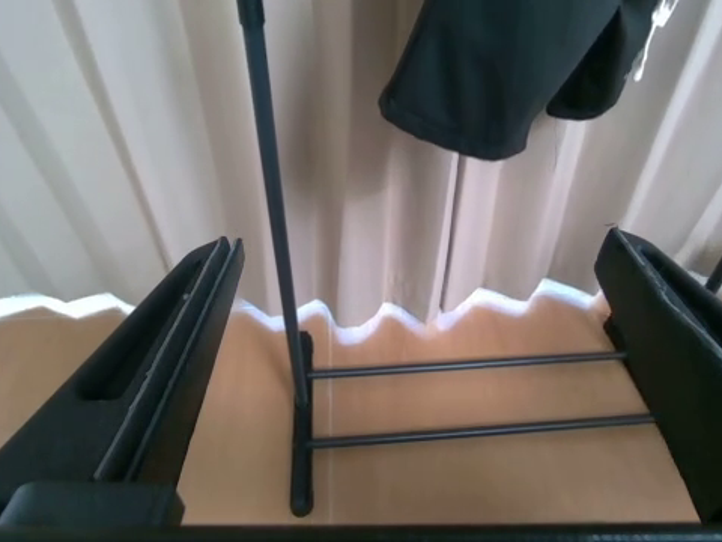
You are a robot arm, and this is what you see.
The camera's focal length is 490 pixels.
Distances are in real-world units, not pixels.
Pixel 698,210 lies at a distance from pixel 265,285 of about 105 centimeters.
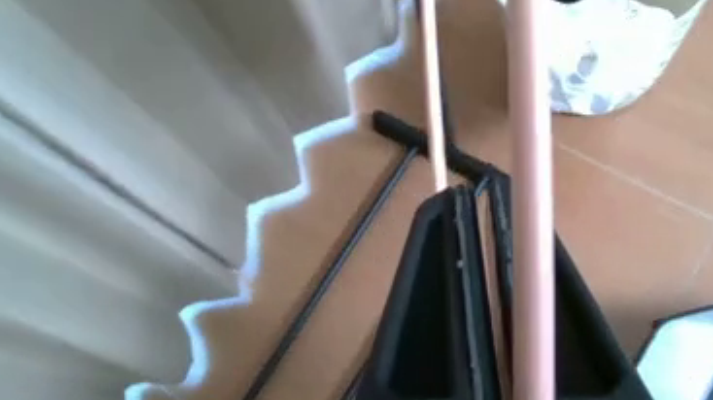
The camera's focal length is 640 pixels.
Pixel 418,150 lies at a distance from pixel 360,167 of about 14 centimeters.
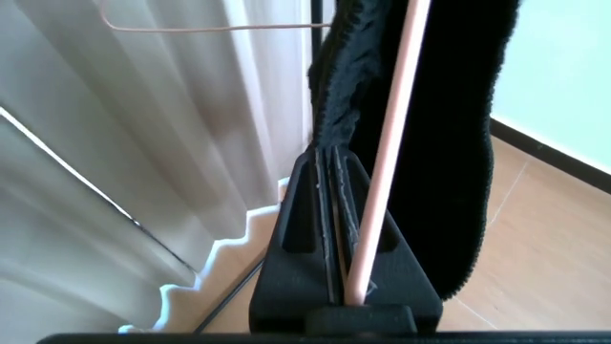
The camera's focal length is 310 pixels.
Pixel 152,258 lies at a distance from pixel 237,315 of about 40 centimeters.
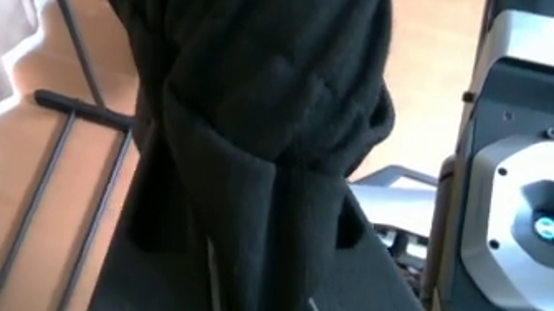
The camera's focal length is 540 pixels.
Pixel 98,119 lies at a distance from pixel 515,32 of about 114 centimeters.
